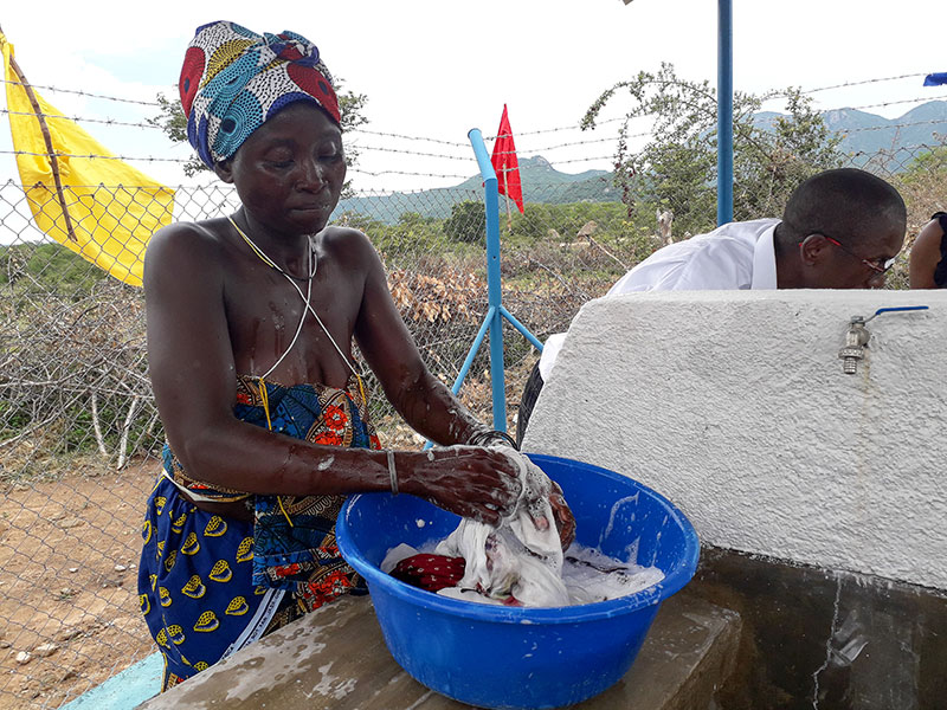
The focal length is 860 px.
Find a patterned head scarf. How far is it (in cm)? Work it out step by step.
Pixel: (246, 84)
Edges: (184, 108), (319, 57)
Size in the image = sqrt((319 - 184)**2 + (108 - 57)**2) = 144 px
Actual size ~ 20.1 cm
Distance from the camera = focal length * actual size / size in the image = 860 * 20.1 / 144 = 120.0 cm
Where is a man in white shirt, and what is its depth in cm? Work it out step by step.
Pixel: (773, 253)
Edges: (524, 388), (901, 200)
Size in the image = sqrt((901 - 524)**2 + (388 - 200)**2) = 421 px
Actual size ~ 84.4 cm
Distance from the camera = focal length * actual size / size in the image = 860 * 84.4 / 421 = 172.4 cm
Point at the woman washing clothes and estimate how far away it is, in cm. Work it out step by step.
Pixel: (281, 367)
Edges: (271, 36), (285, 623)
Size in the image = sqrt((285 - 271)**2 + (623 - 36)**2) = 587 px
Actual size ~ 82.0 cm
Distance from the camera = focal length * actual size / size in the image = 860 * 82.0 / 587 = 120.1 cm
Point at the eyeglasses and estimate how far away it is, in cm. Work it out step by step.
Pixel: (870, 264)
Edges: (813, 232), (889, 270)
Size in the image = sqrt((889 - 813)**2 + (270 - 232)**2) = 85 px
Actual size ~ 16.8 cm
Distance from the camera = focal length * actual size / size in the image = 860 * 16.8 / 85 = 170.0 cm
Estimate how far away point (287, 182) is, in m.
1.172
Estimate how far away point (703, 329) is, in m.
1.221
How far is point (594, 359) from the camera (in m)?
1.315
